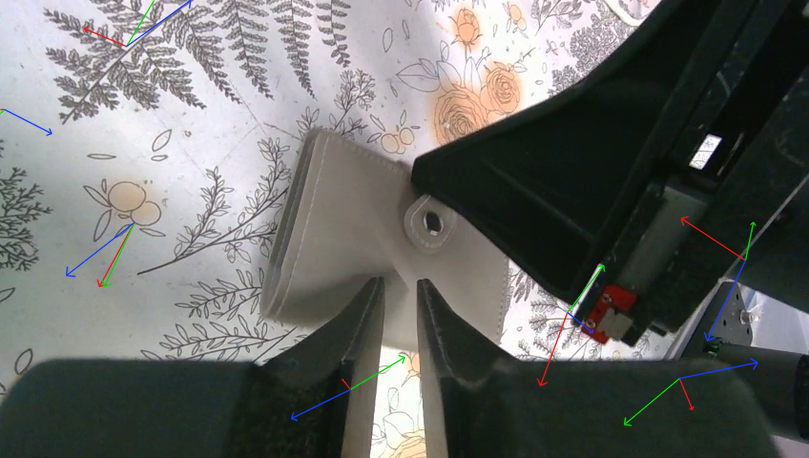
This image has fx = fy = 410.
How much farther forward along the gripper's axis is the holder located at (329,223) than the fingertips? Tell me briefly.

The holder located at (329,223): 0.7 inches.

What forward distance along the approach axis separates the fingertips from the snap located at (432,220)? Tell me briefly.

That'd be 1.5 inches.

